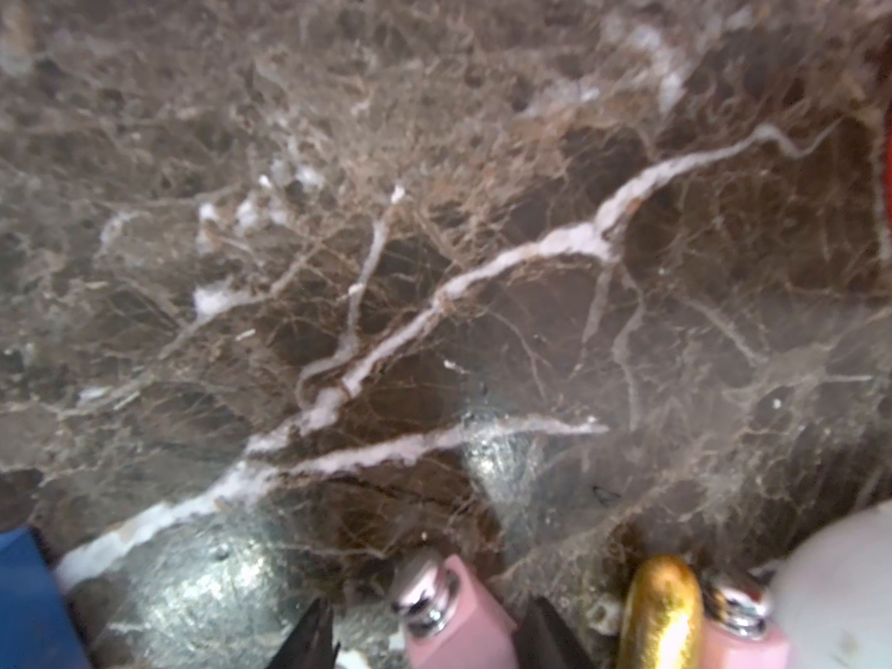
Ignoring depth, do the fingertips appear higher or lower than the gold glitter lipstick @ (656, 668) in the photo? higher
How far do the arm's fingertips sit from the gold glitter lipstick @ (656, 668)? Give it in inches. 2.6 in
